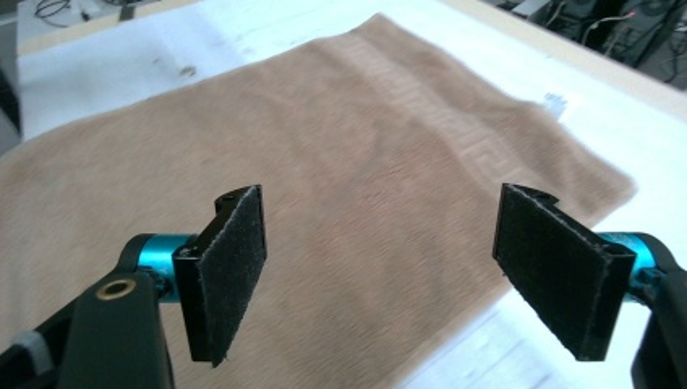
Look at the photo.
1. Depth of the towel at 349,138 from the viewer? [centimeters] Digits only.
31.3
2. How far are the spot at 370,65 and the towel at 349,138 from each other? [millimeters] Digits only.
119
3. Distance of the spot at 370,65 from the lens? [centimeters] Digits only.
38.5
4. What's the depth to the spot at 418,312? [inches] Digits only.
8.5
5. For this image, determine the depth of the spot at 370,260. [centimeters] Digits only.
23.8
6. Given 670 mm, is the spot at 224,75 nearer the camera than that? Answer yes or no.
Yes.
